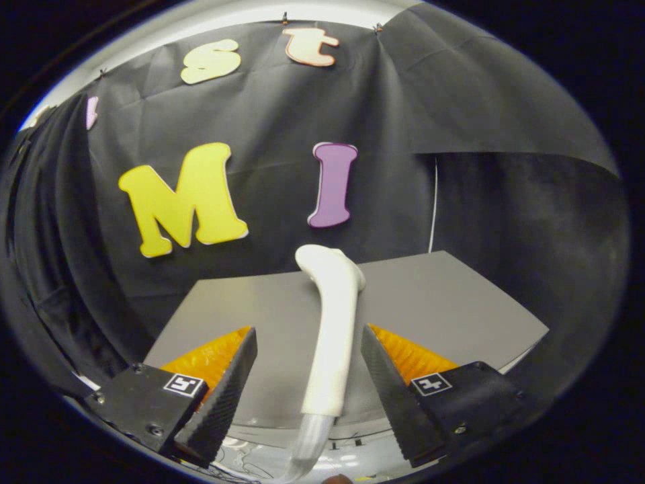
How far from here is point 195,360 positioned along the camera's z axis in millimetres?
82

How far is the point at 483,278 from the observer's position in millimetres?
289

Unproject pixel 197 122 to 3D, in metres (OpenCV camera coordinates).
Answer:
(-0.341, -0.388, 0.435)

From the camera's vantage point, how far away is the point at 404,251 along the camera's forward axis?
2.313 feet

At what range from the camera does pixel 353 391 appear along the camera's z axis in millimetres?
144

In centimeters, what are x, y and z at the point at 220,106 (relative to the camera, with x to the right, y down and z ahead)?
(-28.1, -44.2, 43.8)

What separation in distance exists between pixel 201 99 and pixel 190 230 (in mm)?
455

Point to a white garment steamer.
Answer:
(331,316)

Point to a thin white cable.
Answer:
(435, 202)

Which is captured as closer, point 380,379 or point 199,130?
point 380,379

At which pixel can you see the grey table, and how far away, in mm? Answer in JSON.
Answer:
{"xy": [453, 302], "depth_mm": 249}

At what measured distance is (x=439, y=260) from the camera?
37.5cm

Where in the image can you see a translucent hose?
[307, 444]

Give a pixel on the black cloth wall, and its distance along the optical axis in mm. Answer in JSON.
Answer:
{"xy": [279, 121], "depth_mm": 499}

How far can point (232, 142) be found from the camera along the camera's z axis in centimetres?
48.9

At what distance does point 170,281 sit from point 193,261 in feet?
0.45

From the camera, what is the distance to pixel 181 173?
0.47 meters

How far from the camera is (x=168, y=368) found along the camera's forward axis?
2.65 inches

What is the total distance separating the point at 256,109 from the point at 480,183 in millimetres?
633

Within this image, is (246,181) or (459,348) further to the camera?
(246,181)

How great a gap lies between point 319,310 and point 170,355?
21.1cm

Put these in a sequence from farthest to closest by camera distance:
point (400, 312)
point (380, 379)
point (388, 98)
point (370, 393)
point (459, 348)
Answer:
point (388, 98) → point (400, 312) → point (459, 348) → point (370, 393) → point (380, 379)
